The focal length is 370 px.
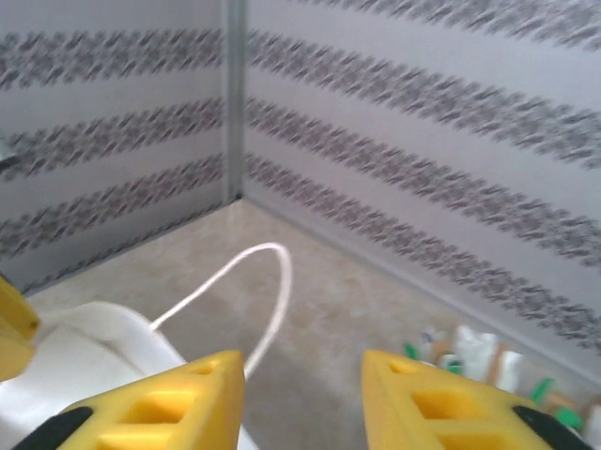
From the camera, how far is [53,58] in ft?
1.76

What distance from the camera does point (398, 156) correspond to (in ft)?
2.16

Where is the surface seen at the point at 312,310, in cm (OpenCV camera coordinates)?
(2.0, 14.1, 63.5)

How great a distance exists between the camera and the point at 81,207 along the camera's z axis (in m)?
0.67

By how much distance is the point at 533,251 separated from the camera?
1.886ft

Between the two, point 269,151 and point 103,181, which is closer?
point 103,181

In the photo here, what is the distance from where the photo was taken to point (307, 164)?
79.6cm

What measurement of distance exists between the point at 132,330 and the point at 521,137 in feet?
1.81

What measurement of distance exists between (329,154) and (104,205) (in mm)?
451

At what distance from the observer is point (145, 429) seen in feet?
0.19

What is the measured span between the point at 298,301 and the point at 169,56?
0.51 meters

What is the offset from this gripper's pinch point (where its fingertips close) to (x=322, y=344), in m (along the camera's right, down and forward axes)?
(0.034, 0.146, 0.486)

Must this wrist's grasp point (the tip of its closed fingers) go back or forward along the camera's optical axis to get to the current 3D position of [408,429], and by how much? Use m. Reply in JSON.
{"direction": "back", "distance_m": 0.035}

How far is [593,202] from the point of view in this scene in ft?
1.65

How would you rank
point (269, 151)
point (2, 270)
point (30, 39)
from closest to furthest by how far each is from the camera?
point (30, 39) < point (2, 270) < point (269, 151)

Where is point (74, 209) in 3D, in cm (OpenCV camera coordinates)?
(-41.0, -3.5, 66.4)

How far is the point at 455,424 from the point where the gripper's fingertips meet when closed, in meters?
0.04

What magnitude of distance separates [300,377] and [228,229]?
38.3 centimetres

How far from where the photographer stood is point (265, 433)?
458mm

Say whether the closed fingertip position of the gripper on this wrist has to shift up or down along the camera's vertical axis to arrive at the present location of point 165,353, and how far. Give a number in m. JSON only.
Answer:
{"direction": "down", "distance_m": 0.050}

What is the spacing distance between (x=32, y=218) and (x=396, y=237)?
64.8cm

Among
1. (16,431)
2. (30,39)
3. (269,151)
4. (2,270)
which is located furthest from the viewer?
(269,151)

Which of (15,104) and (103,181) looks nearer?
(15,104)

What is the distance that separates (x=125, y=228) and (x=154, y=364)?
1.903ft

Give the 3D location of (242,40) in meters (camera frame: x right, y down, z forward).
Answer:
(-0.121, -0.392, 0.764)

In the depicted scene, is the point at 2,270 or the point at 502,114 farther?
the point at 2,270

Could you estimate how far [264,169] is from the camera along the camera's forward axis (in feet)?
2.91
